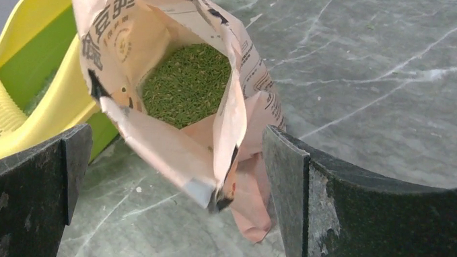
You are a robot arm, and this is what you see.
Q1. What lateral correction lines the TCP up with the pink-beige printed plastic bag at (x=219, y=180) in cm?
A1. right: 2.3

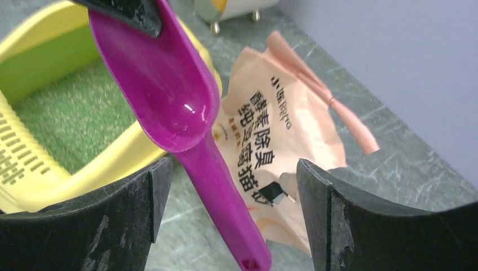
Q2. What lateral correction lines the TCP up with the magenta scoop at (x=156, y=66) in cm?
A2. left: 5.5

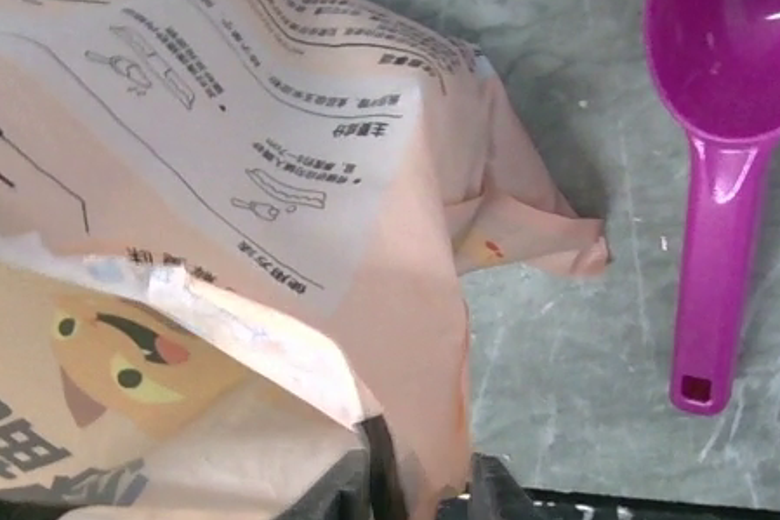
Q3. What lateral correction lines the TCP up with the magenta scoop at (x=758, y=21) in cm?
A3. right: 9.7

